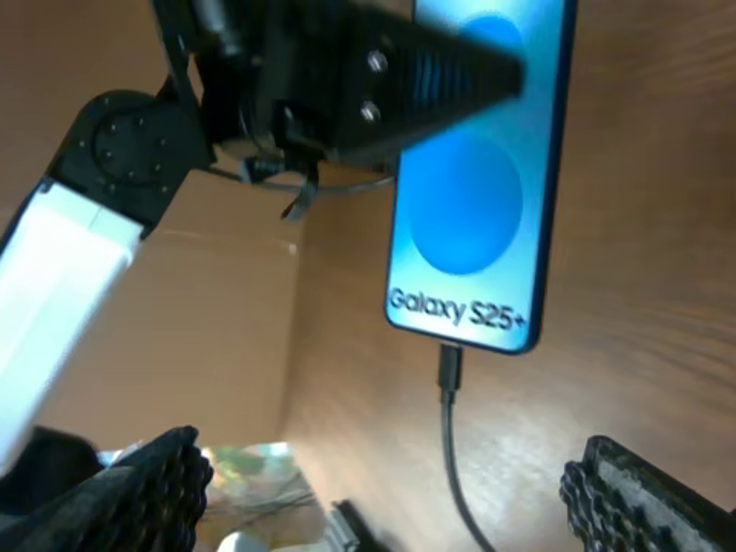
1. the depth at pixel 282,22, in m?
0.205 m
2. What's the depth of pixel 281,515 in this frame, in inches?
90.7 in
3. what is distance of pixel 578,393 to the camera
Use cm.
34.4 cm
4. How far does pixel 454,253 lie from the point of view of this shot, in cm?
20.4 cm
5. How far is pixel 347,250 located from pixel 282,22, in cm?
56.0 cm
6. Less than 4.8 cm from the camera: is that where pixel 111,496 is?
no
